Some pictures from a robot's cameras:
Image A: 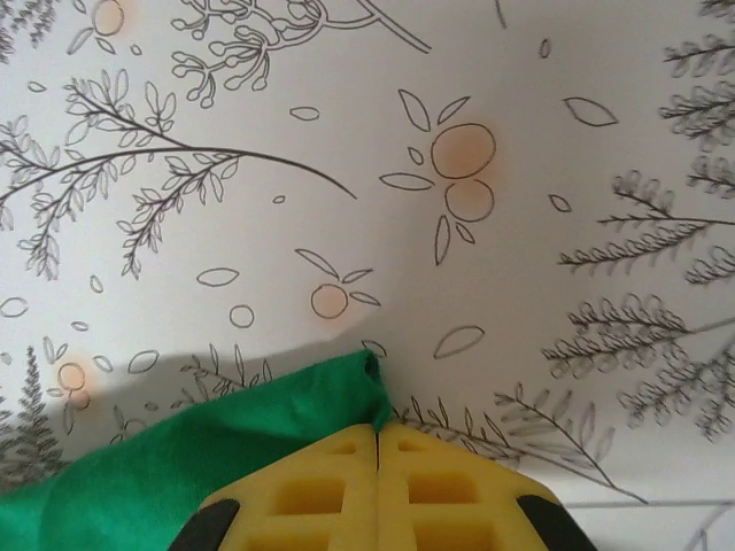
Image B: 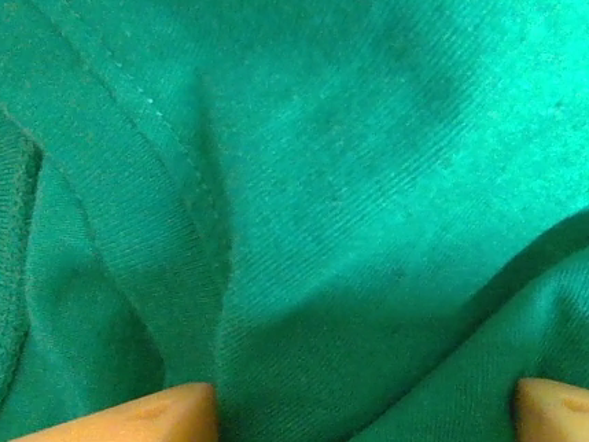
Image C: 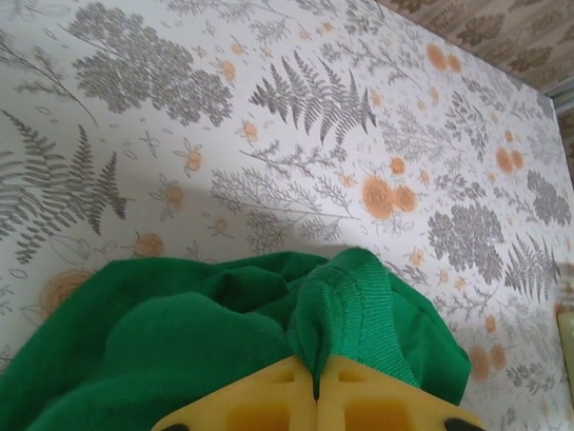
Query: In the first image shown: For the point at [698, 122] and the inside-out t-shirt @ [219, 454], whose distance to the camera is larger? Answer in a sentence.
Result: That's the inside-out t-shirt @ [219, 454].
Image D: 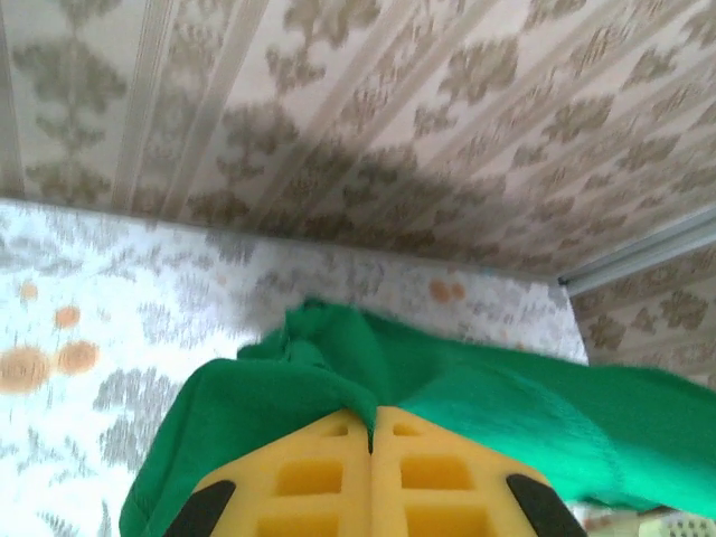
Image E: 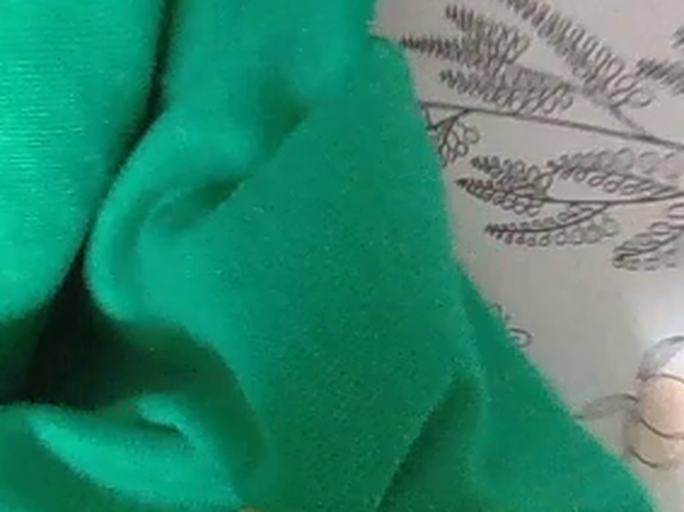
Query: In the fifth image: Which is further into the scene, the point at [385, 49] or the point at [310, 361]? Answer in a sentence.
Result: The point at [385, 49] is the more distant one.
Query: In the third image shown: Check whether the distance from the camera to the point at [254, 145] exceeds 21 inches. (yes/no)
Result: No
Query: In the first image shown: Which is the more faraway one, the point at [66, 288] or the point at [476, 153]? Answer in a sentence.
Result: I think the point at [66, 288].
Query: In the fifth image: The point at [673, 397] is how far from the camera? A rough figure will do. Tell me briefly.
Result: Maybe 5 inches.
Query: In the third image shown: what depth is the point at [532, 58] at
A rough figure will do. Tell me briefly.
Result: 27 inches or so.
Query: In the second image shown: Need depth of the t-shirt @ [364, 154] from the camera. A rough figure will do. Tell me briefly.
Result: 3 inches from the camera.
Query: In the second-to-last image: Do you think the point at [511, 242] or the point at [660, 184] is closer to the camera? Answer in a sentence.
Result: The point at [660, 184] is nearer the lens.
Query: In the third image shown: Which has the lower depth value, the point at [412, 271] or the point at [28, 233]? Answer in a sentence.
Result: The point at [28, 233] is the nearer one.
